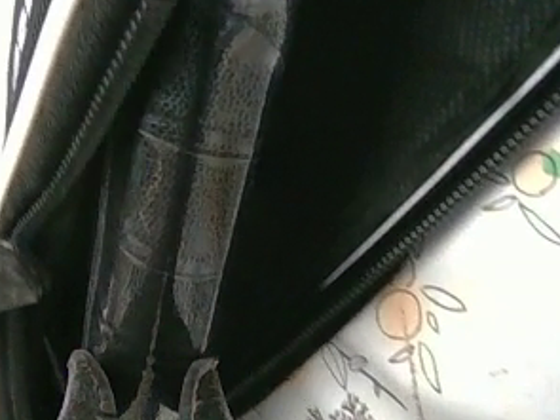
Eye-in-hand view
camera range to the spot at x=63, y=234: 127 mm
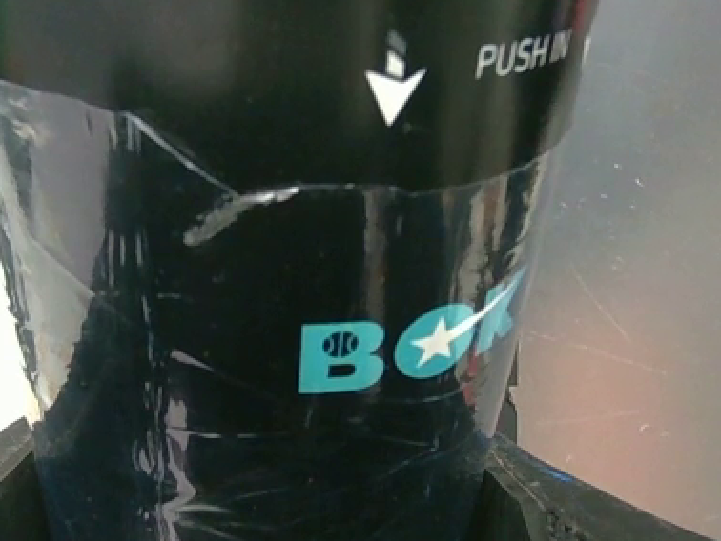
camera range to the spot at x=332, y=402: 72 mm
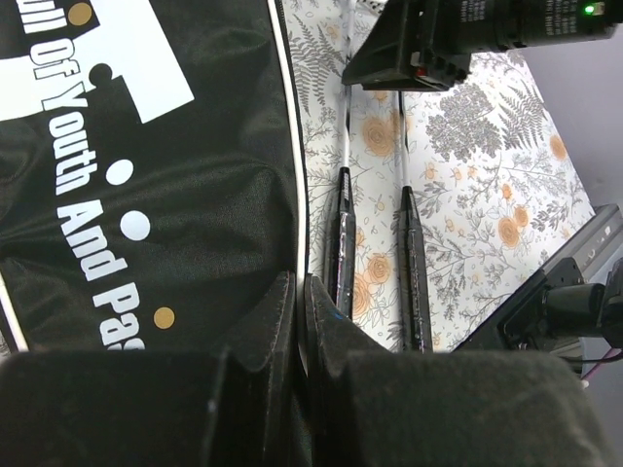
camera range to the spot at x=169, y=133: 162 mm
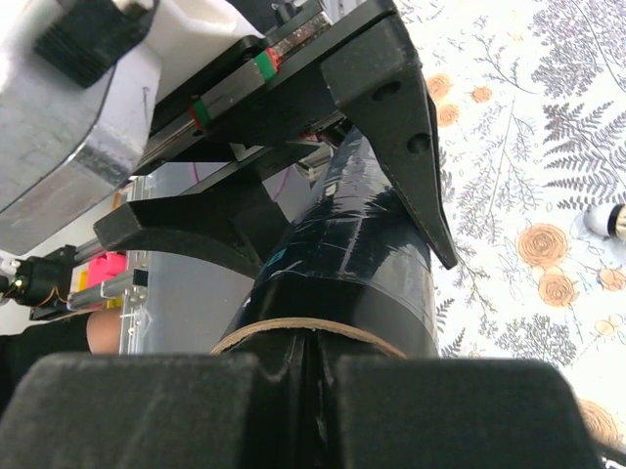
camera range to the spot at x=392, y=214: 153 mm
